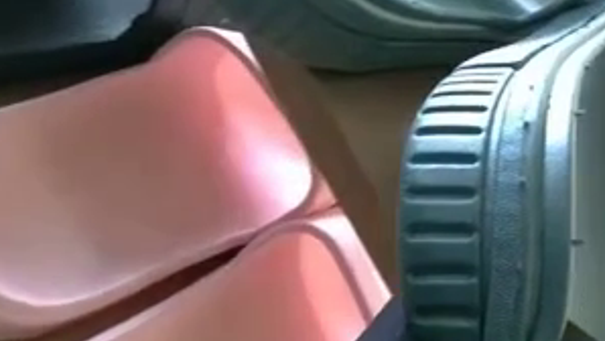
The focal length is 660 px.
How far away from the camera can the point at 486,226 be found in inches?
3.24

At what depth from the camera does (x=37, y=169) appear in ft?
0.824

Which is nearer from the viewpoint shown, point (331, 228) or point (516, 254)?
point (516, 254)

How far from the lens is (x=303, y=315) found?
296 millimetres

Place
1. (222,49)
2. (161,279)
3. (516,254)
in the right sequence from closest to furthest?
(516,254)
(161,279)
(222,49)

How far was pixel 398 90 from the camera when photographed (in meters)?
0.180

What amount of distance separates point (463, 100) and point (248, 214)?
224 millimetres

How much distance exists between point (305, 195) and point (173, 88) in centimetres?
7.9

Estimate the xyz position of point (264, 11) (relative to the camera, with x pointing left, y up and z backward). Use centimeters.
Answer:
(0.7, 3.3, -14.4)

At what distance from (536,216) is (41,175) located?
20.9 centimetres

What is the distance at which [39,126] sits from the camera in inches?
10.30

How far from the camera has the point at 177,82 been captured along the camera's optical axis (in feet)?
1.061

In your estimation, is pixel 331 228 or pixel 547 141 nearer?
pixel 547 141

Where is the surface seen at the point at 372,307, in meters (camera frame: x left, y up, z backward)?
(-0.029, -0.056, -0.267)

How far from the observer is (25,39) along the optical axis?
0.279m

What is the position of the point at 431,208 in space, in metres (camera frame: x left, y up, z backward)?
(-0.017, -0.005, -0.086)

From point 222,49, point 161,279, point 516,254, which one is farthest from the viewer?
point 222,49

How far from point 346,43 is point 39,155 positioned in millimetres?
145

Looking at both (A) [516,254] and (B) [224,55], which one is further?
(B) [224,55]

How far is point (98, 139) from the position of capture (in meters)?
0.278

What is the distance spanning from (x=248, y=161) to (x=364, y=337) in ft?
0.782

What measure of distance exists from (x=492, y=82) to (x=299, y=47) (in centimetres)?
6.8

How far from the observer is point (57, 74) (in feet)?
0.960
